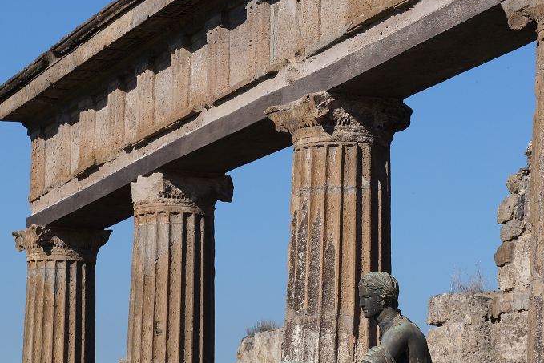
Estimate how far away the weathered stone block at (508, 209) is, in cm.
1562.5
